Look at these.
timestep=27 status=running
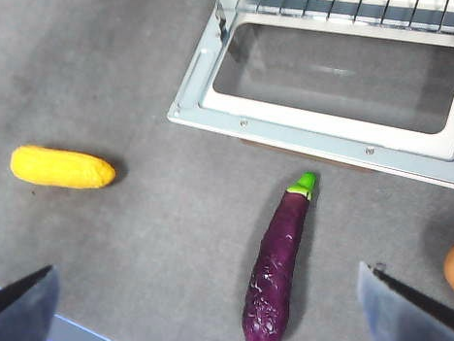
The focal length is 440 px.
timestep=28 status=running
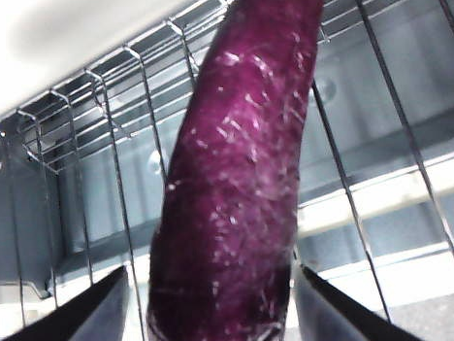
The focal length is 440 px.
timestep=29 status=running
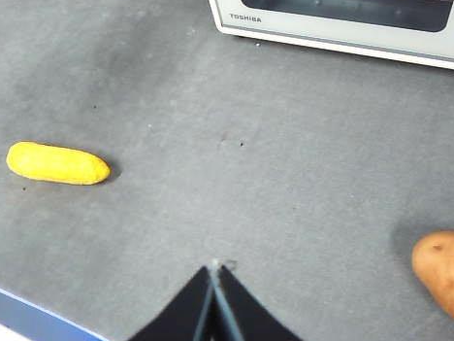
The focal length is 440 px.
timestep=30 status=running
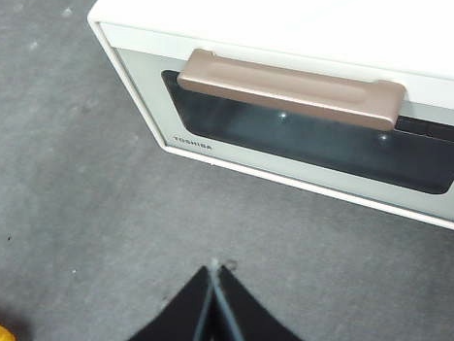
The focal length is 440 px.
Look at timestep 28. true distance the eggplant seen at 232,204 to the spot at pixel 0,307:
7 in
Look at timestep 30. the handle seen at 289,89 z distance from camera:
10 in
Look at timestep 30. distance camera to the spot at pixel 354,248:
16 in
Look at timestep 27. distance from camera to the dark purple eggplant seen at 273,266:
15 in
